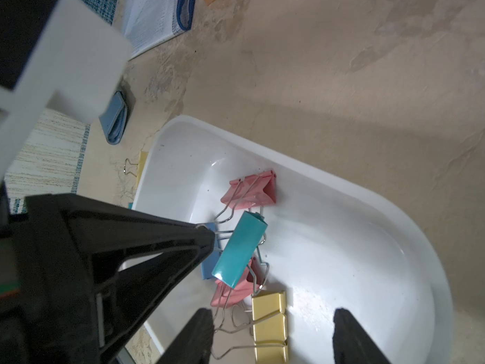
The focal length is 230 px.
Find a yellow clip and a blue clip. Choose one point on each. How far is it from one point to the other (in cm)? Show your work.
Yellow clip: at (270, 328), depth ≈ 18.9 cm
Blue clip: at (252, 226), depth ≈ 17.8 cm
Gap across the image ≈ 7.9 cm
Depth gap = 18.9 - 17.8 = 1.1 cm
Straight-line distance = √(gap across the image² + depth gap²) = √(7.9² + 1.1²) = 8.0 cm
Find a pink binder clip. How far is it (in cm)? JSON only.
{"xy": [254, 193], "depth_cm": 20.4}
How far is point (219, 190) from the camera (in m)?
0.255
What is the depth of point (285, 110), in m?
0.218
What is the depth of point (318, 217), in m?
0.188
